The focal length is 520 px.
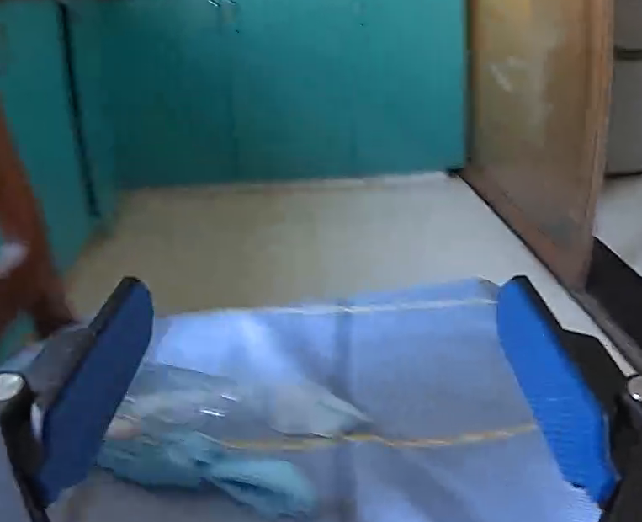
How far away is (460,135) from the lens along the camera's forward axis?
1786mm

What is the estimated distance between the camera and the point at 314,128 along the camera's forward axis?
172.8 centimetres

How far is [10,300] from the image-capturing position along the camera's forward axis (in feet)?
1.131

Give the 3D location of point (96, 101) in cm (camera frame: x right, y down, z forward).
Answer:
(-70.6, -47.0, 144.8)

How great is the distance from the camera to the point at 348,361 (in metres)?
0.393

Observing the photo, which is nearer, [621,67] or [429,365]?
[429,365]

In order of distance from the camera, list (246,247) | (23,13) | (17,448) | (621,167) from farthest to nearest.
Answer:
(621,167) > (246,247) > (23,13) > (17,448)

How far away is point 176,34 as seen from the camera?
5.030 ft

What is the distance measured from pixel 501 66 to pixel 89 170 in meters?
1.286

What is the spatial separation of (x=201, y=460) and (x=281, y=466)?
0.156 feet

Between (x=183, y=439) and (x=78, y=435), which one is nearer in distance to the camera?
(x=78, y=435)

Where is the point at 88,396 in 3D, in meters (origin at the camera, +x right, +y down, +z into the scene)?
(-0.043, 0.027, 0.089)

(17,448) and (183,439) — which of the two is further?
(183,439)

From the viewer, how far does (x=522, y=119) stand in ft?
4.431

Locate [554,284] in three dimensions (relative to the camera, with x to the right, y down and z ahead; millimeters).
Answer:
(575, 81, 1200)

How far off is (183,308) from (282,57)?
35.39 inches

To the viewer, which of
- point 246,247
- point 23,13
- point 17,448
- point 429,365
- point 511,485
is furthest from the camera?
point 246,247

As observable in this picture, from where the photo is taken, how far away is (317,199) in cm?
175.1

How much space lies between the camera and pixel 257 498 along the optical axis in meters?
0.273

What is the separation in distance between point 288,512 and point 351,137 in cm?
159.7

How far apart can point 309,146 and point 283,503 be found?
5.193ft

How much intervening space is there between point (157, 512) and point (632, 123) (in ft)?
6.527

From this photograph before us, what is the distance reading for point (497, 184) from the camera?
5.242 ft
